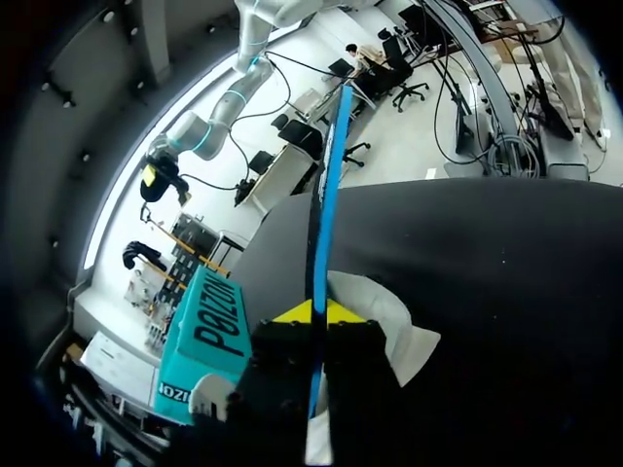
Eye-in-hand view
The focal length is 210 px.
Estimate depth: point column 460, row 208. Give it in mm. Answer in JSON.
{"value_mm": 201}
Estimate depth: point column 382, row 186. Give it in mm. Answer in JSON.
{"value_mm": 363}
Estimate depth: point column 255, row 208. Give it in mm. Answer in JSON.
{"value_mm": 3019}
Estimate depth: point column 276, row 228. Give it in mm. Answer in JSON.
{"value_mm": 705}
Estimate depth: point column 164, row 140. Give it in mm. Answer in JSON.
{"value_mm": 411}
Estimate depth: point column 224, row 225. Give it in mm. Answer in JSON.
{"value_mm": 2843}
